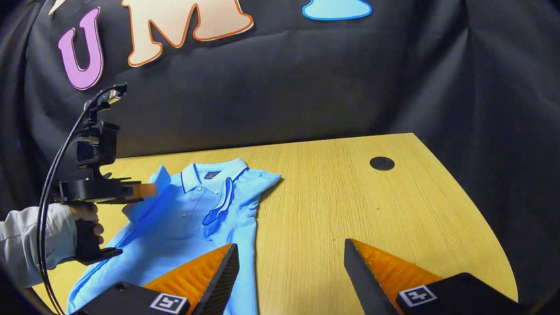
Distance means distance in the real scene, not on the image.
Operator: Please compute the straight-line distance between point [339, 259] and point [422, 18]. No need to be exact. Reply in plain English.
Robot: Estimated: 27 in.
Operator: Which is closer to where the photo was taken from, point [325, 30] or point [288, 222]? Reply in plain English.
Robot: Point [288, 222] is closest.
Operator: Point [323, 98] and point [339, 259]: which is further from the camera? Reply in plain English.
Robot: Point [323, 98], by depth.
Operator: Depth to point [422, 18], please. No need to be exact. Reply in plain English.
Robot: Maybe 15 in.
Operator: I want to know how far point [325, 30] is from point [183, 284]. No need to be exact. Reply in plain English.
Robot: I get 22 in.
